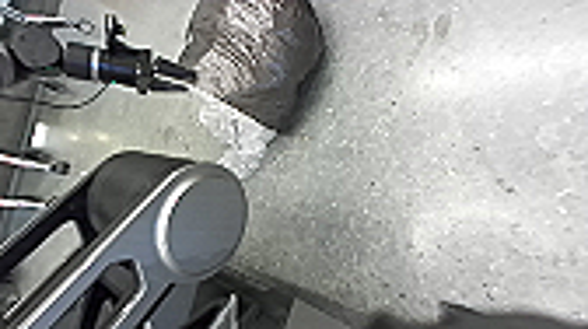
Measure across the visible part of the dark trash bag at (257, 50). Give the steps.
Physical size ≈ 24.8 cm
Opposite edges: (195, 22), (306, 72)
Apparent size = √((306 − 195)² + (72 − 22)²) = 122 px
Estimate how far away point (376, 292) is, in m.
0.52
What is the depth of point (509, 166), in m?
0.45
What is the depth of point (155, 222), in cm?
27.2
